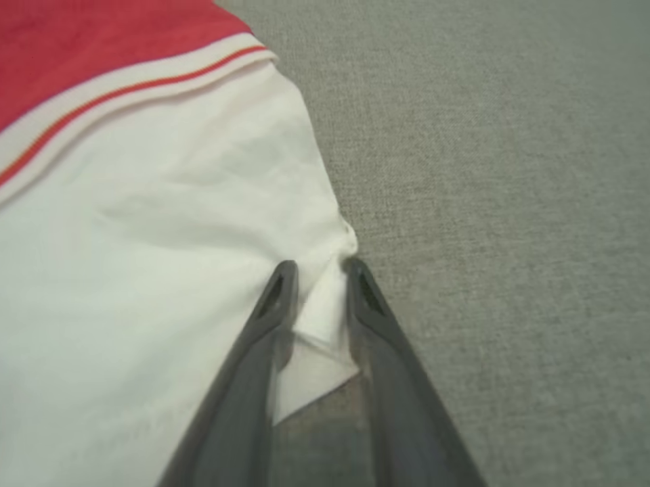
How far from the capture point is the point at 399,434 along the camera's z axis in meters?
0.056

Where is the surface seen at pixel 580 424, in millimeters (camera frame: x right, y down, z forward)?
(63, 45, 83)

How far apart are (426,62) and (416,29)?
29 mm

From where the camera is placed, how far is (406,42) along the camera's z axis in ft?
0.521

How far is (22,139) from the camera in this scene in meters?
0.087

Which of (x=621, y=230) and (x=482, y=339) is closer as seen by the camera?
(x=482, y=339)

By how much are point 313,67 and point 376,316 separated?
114 millimetres

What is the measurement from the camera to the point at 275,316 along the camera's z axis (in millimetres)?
73

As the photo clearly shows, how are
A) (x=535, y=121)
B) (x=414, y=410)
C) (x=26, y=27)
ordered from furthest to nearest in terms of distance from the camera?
1. (x=535, y=121)
2. (x=26, y=27)
3. (x=414, y=410)

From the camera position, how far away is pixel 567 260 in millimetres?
105

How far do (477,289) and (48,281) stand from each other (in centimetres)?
11.2

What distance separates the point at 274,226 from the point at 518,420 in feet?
0.257

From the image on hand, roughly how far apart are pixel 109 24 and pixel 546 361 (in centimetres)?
17.2

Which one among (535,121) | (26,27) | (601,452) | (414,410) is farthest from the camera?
(535,121)

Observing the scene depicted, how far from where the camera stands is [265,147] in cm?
10.0

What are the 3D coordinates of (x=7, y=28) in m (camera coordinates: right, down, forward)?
(-0.107, -0.073, 0.102)

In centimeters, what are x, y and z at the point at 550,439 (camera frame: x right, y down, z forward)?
(5.4, 4.7, 8.1)

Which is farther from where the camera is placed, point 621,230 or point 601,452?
point 621,230

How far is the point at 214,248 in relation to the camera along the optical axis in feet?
0.290

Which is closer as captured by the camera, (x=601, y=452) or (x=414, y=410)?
(x=414, y=410)

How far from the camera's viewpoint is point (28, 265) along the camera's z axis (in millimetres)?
77

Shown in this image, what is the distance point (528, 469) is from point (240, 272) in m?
0.083

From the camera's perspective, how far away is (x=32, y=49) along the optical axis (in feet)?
0.324
